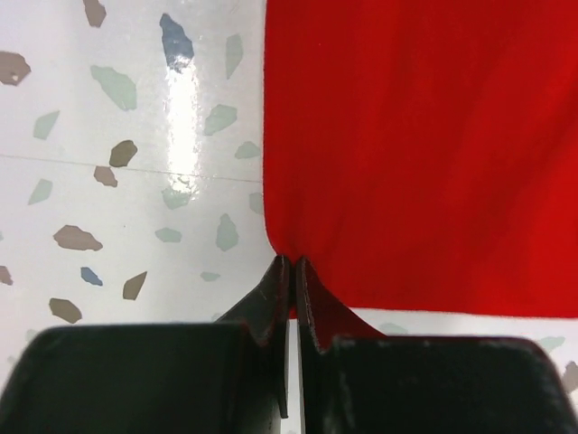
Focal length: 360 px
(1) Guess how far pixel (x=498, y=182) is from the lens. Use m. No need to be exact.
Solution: 0.14
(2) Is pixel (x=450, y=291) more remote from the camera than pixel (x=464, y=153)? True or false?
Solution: True
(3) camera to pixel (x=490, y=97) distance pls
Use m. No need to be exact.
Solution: 0.13
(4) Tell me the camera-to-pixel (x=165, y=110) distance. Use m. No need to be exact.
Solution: 0.14
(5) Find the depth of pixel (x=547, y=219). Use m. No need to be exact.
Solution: 0.15
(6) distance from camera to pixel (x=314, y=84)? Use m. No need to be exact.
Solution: 0.13
